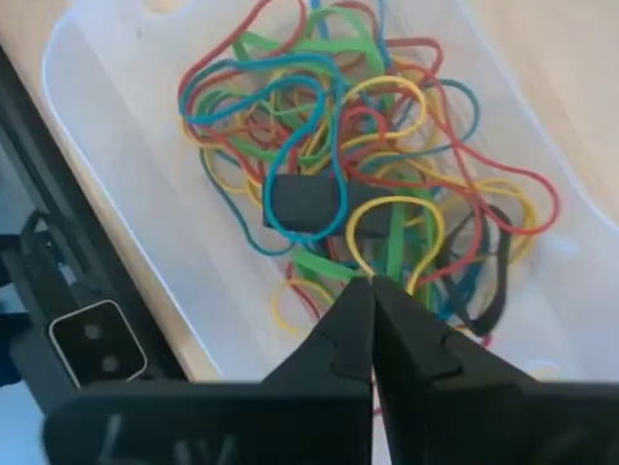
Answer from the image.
How far does the camera sit from the spot at pixel column 66, row 100, in mm?
Around 230 millimetres.
Straight-line distance, the spot at pixel column 519, row 100 to the spot at pixel column 66, row 100, in mm?
Roughly 233 millimetres.
Can you see whether the spot at pixel column 139, row 208 or the spot at pixel column 519, row 100 is farther from the camera?
That would be the spot at pixel column 139, row 208.
Give the depth of the spot at pixel column 176, row 314 relative to the camera. Measure in mm.
233 millimetres from the camera.
Could you estimate how far the spot at pixel column 117, row 51 is from the camera, in mm?
About 222 millimetres.
Depth estimate for the spot at pixel column 357, row 221, please. Measure in mm.
It's 166 millimetres away.
